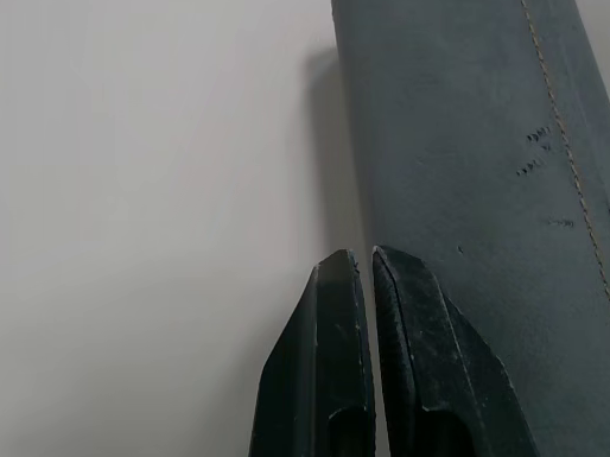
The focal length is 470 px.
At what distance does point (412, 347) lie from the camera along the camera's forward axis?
6.7 centimetres

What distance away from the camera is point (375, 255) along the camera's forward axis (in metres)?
0.097

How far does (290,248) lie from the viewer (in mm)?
125

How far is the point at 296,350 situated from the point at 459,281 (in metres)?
0.040

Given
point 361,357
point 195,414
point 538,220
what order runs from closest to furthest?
point 361,357 < point 538,220 < point 195,414

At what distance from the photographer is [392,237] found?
10.2 centimetres

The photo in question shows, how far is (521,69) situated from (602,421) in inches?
2.70

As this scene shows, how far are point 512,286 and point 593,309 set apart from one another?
0.014m

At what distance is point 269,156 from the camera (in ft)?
0.443

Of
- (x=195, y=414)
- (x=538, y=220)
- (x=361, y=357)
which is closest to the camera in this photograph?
(x=361, y=357)

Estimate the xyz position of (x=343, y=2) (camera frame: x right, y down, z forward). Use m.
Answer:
(0.010, -0.060, 0.124)

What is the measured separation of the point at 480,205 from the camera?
93mm

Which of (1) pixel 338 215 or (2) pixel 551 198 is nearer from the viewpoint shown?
(2) pixel 551 198

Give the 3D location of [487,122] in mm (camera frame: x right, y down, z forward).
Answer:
(38, -22, 96)

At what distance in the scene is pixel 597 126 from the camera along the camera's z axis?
0.090 meters

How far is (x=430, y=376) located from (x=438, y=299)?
20 millimetres

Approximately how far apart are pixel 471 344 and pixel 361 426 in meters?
0.022

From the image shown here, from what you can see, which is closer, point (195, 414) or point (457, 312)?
point (457, 312)

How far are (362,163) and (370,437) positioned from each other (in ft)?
0.218

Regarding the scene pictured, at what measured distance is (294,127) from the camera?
0.137 m

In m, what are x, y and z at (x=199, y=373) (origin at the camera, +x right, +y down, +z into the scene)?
(-0.027, 0.038, 0.122)

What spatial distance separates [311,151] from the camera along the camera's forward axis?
0.134m

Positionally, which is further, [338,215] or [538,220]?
[338,215]
